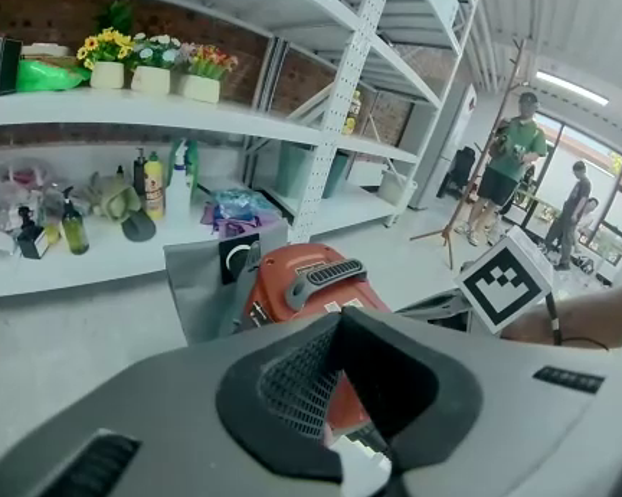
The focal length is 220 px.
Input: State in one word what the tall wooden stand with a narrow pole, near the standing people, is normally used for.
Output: Hanging
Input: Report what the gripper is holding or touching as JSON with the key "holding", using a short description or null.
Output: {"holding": "part of a red and grey object"}
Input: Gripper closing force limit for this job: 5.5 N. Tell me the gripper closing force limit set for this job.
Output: The gripper closing force limit is 5.5 N.
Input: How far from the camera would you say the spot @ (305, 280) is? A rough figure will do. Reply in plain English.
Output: The depth is 29 cm.
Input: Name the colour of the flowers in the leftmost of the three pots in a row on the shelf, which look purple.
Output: They're yellow, not purple.
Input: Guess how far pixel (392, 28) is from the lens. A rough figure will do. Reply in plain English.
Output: 95 cm from the camera.
